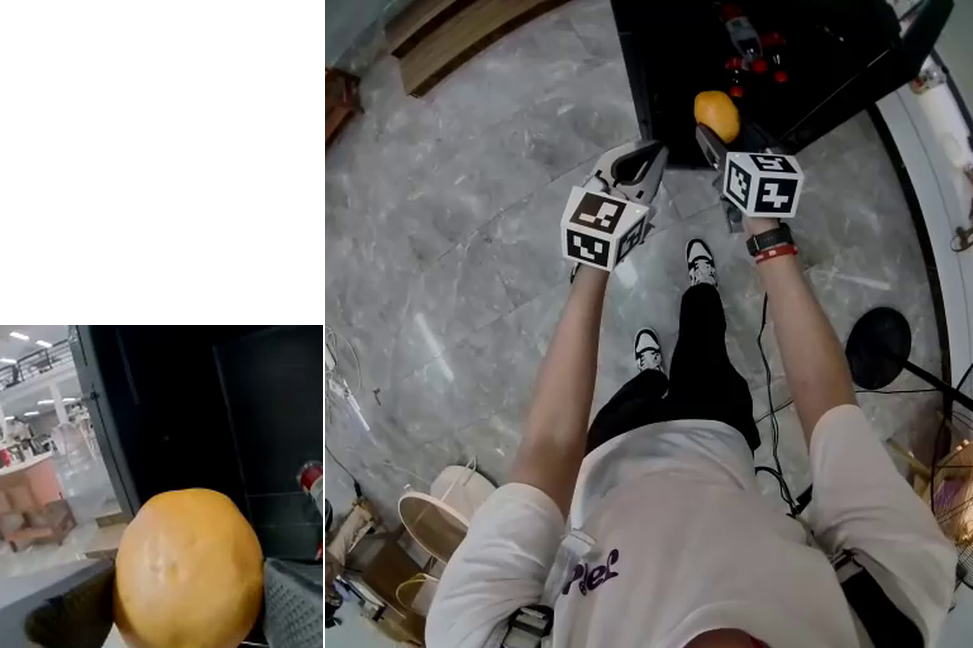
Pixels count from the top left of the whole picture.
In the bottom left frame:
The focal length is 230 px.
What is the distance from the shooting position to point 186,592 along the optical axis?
0.317 feet

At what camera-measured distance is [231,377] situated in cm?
43.3

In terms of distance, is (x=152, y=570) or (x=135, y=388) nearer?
(x=152, y=570)

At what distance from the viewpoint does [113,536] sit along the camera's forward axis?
204.1cm

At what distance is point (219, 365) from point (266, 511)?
351 millimetres

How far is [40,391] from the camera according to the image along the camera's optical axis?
6356mm

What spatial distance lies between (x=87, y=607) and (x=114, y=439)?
18.2 cm

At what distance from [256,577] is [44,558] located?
7.545 feet

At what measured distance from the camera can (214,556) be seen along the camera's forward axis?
0.101 meters

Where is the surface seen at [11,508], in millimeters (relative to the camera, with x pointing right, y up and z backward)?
(-1394, -237, -2062)

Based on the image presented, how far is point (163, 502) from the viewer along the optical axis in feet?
0.380

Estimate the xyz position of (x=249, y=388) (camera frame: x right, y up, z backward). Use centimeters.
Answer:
(17.6, 19.5, -42.6)

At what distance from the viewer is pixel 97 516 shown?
7.465 ft

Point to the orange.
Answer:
[189, 579]

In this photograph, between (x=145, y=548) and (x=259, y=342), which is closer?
(x=145, y=548)

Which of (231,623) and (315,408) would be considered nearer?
(231,623)

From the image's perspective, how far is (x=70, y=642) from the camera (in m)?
0.087

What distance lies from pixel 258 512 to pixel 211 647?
1.609 ft
